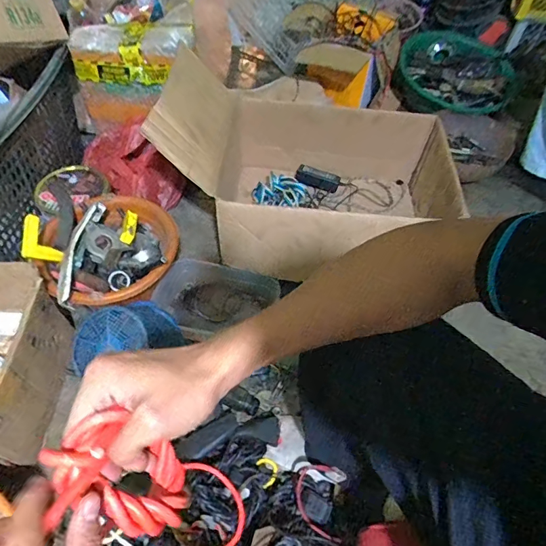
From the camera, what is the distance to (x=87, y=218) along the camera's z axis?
2.638ft

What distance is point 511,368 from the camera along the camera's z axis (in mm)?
440

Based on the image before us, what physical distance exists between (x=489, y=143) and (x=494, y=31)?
0.547m

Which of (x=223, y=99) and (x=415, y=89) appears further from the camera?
(x=415, y=89)

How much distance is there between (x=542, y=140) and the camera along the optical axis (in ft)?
3.294

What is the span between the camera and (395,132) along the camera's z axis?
3.299 ft

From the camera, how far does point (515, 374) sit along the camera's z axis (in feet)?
1.462

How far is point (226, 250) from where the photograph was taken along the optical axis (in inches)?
34.58

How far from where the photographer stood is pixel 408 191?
3.669 ft

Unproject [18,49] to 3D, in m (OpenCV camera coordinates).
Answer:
(-0.472, -0.415, 0.787)

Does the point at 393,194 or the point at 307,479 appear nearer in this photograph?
the point at 307,479

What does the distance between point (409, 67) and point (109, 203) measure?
3.275 feet

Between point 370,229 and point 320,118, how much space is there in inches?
13.31

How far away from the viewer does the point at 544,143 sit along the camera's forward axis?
3.318 feet

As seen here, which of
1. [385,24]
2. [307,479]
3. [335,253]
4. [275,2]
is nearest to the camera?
[307,479]

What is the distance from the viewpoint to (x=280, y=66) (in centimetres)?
151.3

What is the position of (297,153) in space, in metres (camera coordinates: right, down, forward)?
(0.063, -0.311, 1.104)

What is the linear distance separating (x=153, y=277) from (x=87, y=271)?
0.127 metres

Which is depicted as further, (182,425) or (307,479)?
(307,479)

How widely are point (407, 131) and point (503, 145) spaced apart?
0.305 meters

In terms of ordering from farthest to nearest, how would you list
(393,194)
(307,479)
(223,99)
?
(393,194) > (223,99) > (307,479)

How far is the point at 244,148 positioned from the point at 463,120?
615 mm

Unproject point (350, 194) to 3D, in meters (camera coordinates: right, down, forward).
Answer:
(0.200, -0.204, 1.096)
